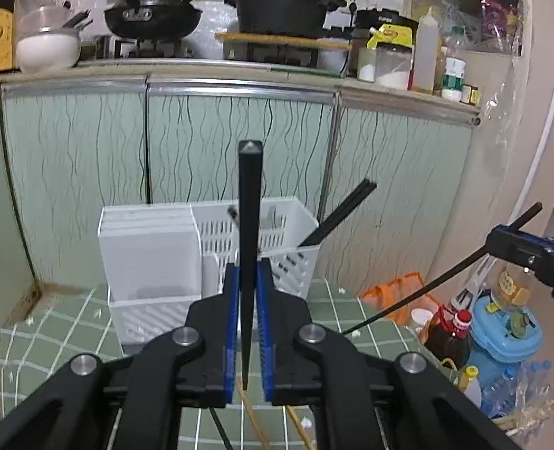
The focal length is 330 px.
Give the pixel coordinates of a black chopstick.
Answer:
(248,224)

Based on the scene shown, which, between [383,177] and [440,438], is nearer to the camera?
[440,438]

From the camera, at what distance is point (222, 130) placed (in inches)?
28.54

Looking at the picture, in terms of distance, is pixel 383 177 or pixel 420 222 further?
pixel 420 222

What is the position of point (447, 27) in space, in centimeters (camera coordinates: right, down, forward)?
(65.0, -69.4, 90.8)

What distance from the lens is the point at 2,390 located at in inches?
10.88

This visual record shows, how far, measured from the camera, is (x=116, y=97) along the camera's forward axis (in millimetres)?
648

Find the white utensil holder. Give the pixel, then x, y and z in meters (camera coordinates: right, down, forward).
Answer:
[149,256], at (-0.131, 0.034, 0.319)

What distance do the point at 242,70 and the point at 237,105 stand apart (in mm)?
82

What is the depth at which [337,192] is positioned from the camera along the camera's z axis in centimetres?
82.0

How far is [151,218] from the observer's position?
32.9 cm

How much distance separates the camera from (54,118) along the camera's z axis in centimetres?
64.5

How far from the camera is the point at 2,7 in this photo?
1.893 ft

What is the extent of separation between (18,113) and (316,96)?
2.556ft

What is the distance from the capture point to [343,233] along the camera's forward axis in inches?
34.67

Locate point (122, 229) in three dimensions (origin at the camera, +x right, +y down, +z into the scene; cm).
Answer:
(-15.5, 0.7, 30.3)

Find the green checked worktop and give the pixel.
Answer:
[53, 344]

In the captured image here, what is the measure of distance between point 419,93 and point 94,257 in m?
1.029

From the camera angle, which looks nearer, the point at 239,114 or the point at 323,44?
the point at 239,114

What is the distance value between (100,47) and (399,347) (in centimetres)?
125.6
